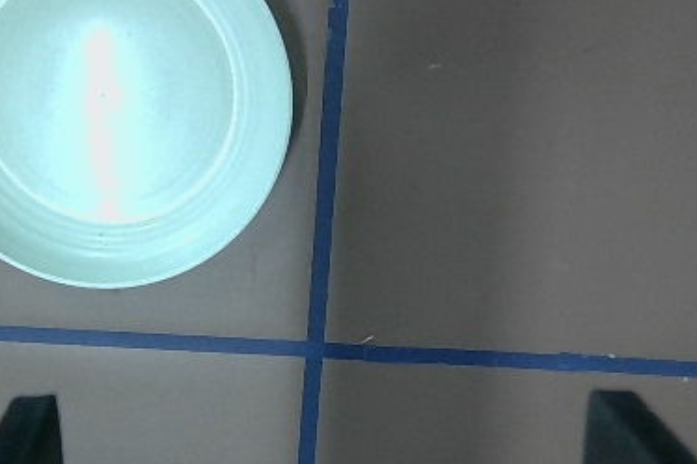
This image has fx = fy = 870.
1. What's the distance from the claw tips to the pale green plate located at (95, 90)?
32.1 centimetres
